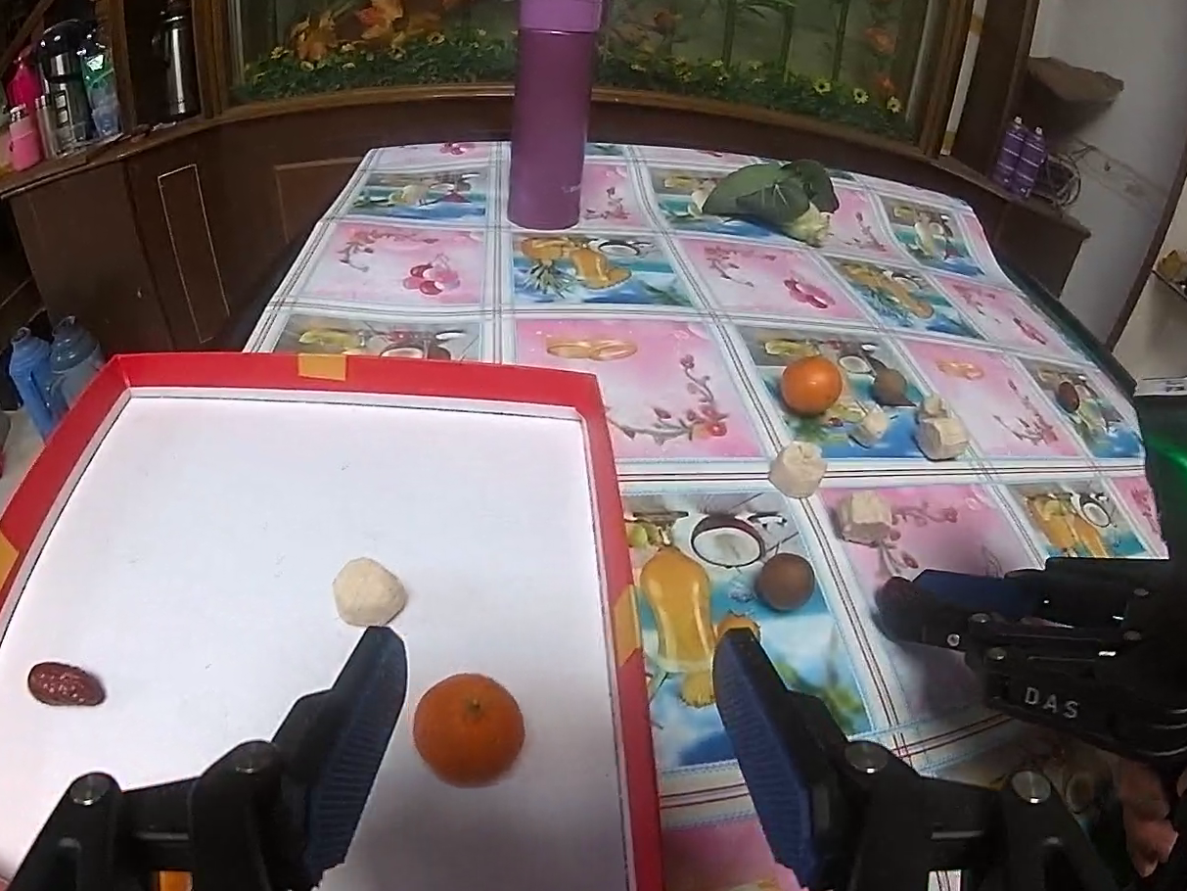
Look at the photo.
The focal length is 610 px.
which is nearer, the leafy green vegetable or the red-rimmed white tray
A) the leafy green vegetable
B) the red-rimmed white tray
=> B
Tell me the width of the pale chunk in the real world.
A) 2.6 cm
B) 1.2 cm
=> A
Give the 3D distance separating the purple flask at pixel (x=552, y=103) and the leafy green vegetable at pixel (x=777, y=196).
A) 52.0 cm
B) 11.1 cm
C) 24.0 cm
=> C
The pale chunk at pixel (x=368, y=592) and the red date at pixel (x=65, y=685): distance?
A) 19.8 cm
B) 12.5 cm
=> B
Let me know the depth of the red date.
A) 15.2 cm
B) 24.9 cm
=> A
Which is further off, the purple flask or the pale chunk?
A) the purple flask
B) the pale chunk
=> A
